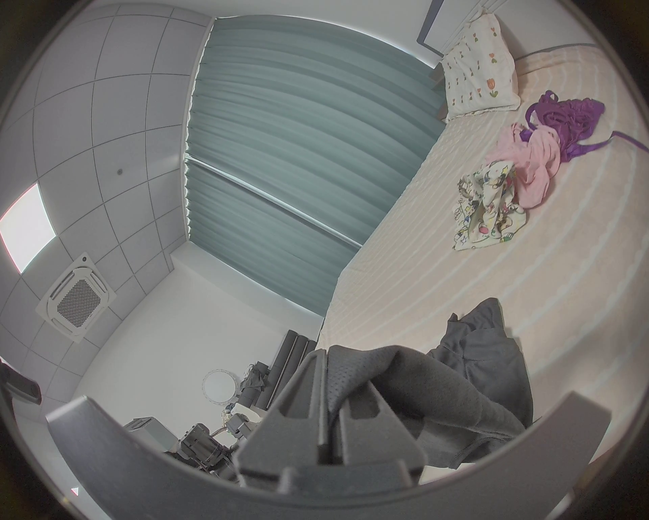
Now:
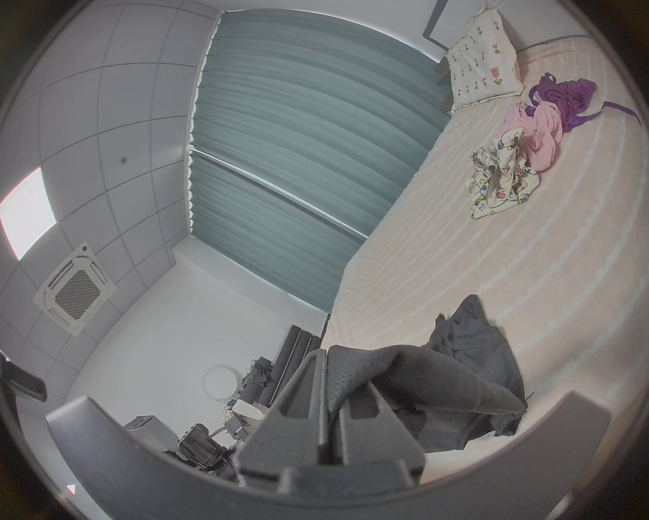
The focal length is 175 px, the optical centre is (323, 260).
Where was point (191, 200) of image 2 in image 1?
[188, 207]
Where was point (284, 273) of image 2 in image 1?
[281, 279]
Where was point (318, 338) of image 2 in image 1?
[315, 343]
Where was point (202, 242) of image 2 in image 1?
[200, 248]
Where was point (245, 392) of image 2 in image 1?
[243, 396]
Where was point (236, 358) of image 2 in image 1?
[233, 363]
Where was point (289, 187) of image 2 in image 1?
[283, 196]
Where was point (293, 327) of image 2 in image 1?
[290, 332]
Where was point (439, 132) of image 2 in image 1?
[433, 141]
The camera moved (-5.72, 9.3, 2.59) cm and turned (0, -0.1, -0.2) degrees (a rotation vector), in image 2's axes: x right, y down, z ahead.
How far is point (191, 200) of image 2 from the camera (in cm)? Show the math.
In image 1: (188, 207)
Lens distortion: too large to triangulate
Depth: about 226.0 cm
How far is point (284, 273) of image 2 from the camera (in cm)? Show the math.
In image 1: (281, 279)
Lens distortion: small
Without the rotation = (281, 279) rotated by (0, 0.1, 0.2) degrees = (281, 279)
Parallax in y = 279 - 273 = 6 px, too small to triangulate
Depth: about 264.2 cm
